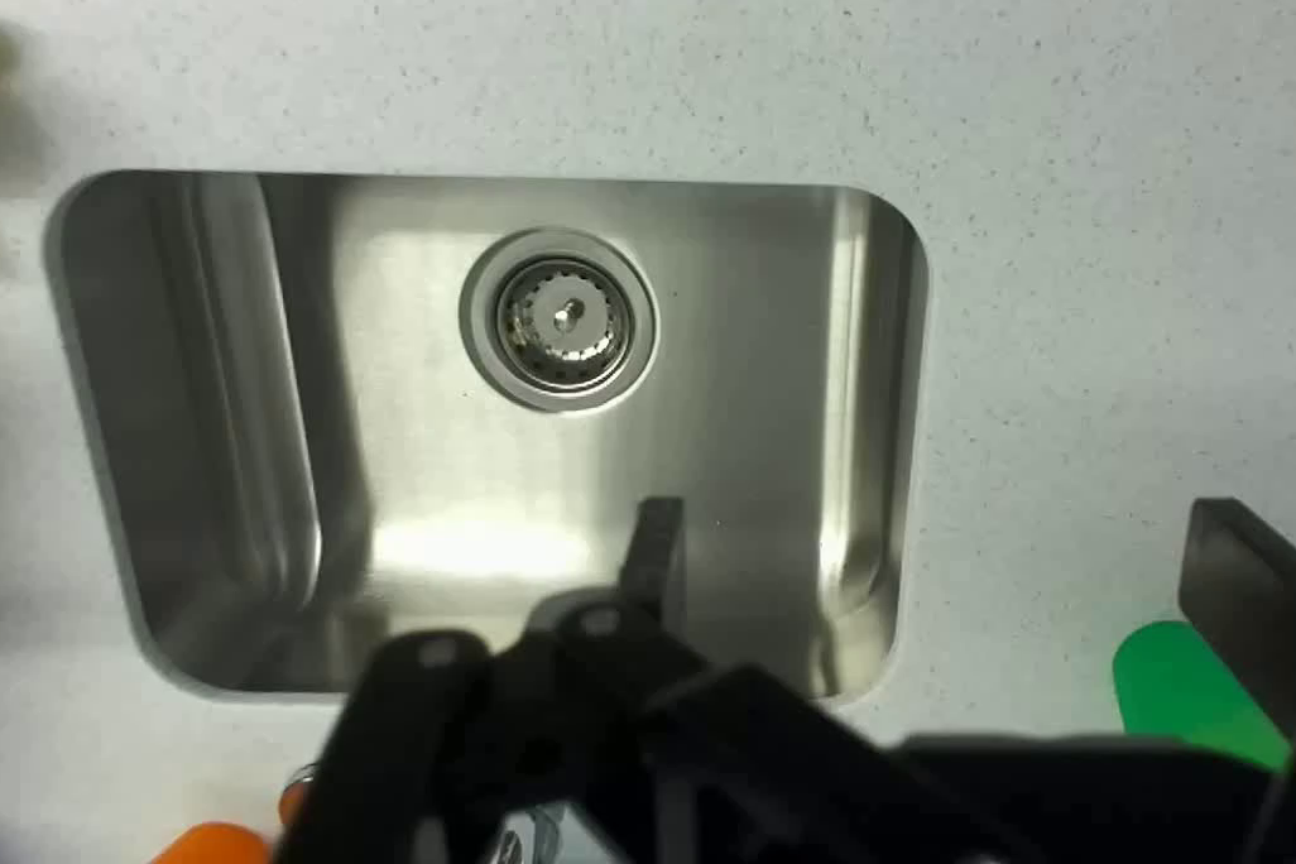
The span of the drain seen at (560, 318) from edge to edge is 11.9cm.
